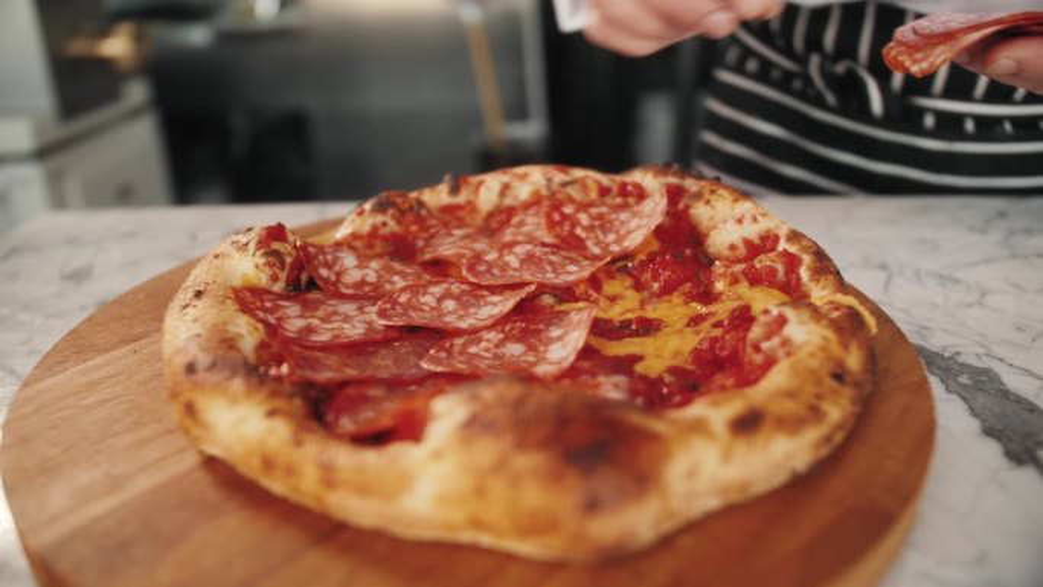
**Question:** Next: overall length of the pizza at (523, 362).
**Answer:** Estimated 30.0 cm.

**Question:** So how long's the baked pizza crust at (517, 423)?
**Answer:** Around 25.3 cm long.

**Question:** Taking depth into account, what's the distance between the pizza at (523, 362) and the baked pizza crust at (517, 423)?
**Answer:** Approximately 8.3 cm.

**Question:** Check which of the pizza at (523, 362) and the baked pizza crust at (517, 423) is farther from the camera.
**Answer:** That's the pizza.

